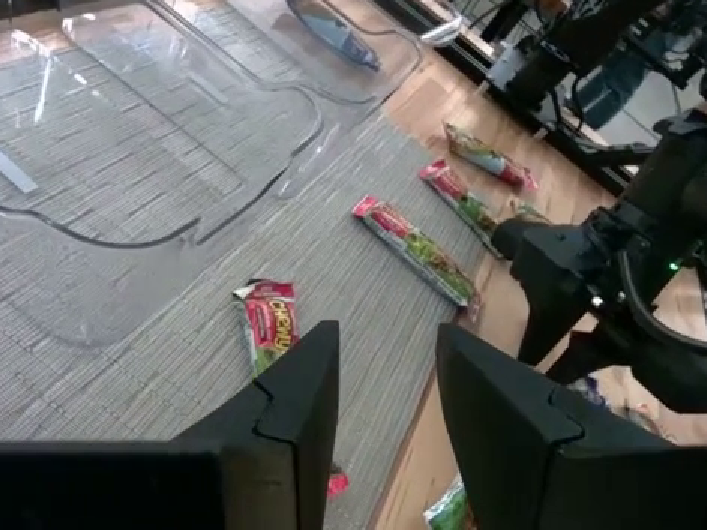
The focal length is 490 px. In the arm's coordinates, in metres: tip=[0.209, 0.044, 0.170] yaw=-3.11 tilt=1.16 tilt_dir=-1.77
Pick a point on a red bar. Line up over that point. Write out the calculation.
Red bar: pixel (269, 319)
Where the gripper would land: below the picture
Offset right in the picture ≈ 0.015 m
Offset up in the picture ≈ 0.120 m
Picture right, in the arm's axes = (cos(yaw), sin(yaw)) = (cos(-3.11), sin(-3.11)) = (-1.000, -0.032)
Picture up, in the arm's axes = (-sin(yaw), cos(yaw)) = (0.032, -1.000)
Move = offset right · picture right + offset up · picture up = 0.015 · (-1.000, -0.032) + 0.120 · (0.032, -1.000) = (-0.011, -0.120) m
New position = tip + move = (0.209, 0.044) + (-0.011, -0.120) = (0.198, -0.076) m
Length of the move = √((-0.011)² + (-0.120)²) = 0.121 m
Lined up to begin with (within 0.02 m)? 0.121 ≥ 0.02, so no
